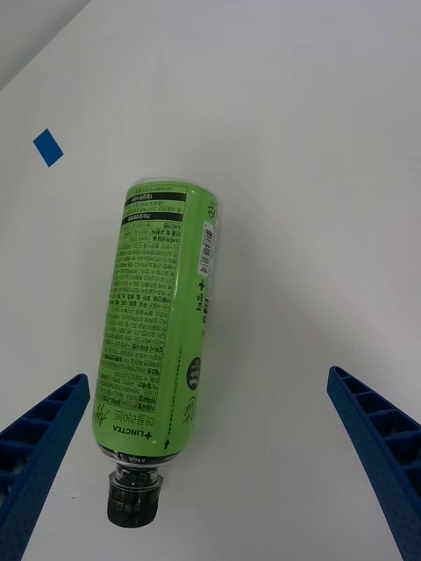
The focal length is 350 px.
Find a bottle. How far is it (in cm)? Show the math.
Position in the image: (162, 324)
Opposite edges: (129, 528), (172, 182)
Apparent size = √((172 − 129)² + (528 − 182)²) = 349 px
Actual size ≈ 20.2 cm
Depth = focal length × actual size / apparent size = 350 × 20.2 / 349 = 20.3 cm
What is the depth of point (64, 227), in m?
0.299
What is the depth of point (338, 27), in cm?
26.1
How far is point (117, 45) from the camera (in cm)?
32.1
